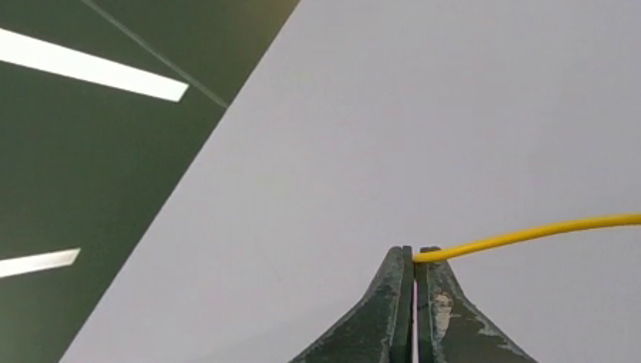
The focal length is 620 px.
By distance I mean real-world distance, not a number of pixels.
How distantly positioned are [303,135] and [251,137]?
0.056 meters

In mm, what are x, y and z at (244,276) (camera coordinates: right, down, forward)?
(-75, 99, 664)

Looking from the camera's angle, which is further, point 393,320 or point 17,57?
point 17,57

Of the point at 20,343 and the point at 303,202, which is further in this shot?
the point at 20,343

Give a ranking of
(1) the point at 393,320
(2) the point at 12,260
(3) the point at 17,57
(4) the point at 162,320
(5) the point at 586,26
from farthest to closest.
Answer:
(2) the point at 12,260
(3) the point at 17,57
(4) the point at 162,320
(5) the point at 586,26
(1) the point at 393,320

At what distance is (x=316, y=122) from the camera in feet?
2.080

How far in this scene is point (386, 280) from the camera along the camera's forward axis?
0.376 feet

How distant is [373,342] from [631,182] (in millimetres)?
528

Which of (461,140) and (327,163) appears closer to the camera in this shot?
(461,140)

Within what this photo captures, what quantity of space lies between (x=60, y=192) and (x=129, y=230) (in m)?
0.400

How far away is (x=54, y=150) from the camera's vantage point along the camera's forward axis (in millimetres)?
2302

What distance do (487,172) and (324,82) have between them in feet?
0.613

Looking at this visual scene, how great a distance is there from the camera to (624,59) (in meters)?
0.532

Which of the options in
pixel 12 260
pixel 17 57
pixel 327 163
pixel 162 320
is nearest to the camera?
pixel 327 163

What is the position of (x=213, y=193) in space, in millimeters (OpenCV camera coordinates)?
(-108, 13, 674)

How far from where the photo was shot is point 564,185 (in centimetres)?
55.5

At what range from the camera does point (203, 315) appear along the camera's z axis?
0.681 metres

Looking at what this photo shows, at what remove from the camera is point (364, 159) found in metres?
0.618

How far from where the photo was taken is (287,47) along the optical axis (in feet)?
2.104

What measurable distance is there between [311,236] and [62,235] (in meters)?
2.141

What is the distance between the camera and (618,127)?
536 millimetres

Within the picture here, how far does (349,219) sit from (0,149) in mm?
1873

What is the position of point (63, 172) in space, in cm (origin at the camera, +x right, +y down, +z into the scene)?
(-90.0, -3.4, 238.0)
